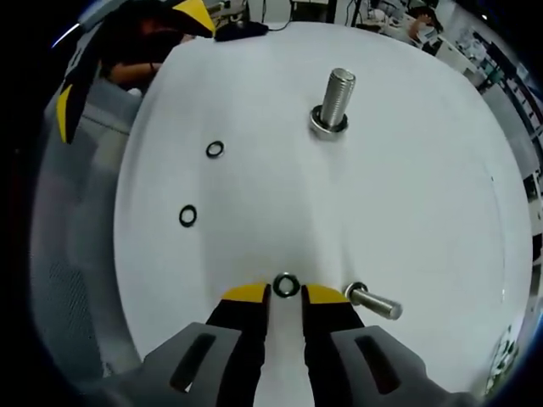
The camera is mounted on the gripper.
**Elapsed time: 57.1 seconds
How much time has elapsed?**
57.1 seconds

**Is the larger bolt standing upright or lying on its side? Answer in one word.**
Upright

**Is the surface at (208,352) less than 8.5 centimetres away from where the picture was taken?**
Yes.

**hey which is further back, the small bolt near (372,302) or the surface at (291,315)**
The surface at (291,315).

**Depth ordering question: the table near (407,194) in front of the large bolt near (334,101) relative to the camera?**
No.

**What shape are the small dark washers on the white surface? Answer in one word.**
Ring

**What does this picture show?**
A gripper with yellow-tipped fingers is at a small ring on a white table, with two bolts and two more rings nearby and another yellow and black gripper at the upper left.

